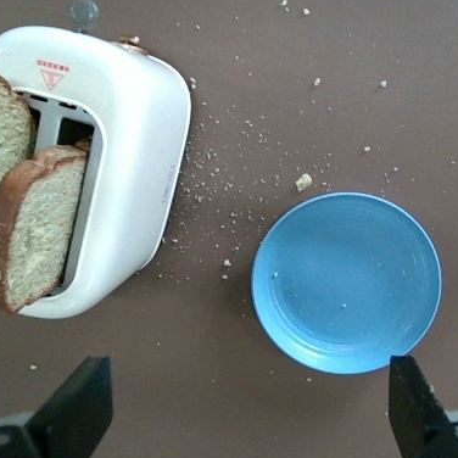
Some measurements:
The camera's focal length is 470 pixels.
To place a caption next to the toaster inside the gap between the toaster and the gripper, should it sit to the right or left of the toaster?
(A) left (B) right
B

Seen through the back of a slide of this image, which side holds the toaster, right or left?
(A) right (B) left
A

